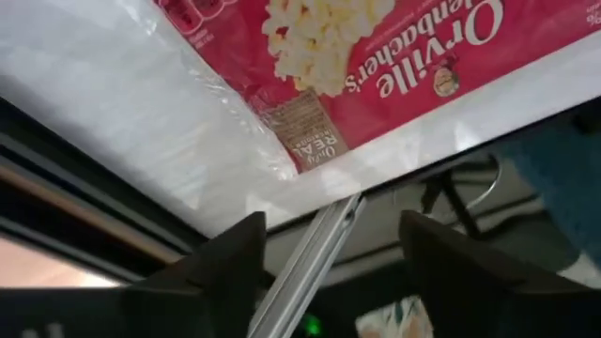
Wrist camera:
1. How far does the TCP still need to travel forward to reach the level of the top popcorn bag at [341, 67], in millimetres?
36 millimetres
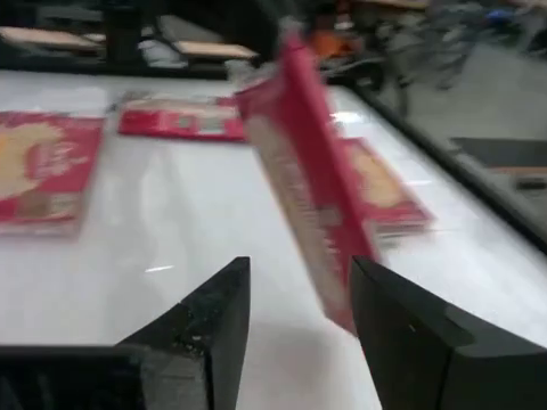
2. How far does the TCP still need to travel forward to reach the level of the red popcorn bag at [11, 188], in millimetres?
171 millimetres
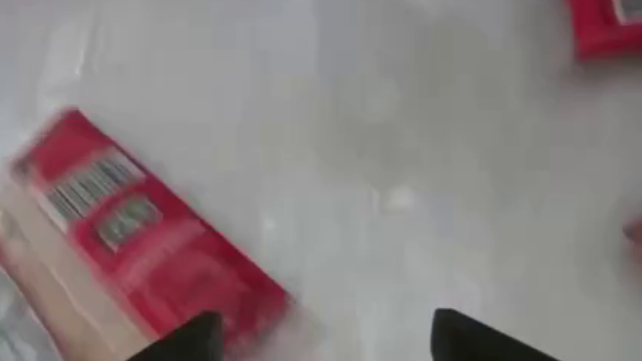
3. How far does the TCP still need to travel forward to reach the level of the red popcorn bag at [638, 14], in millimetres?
53 millimetres
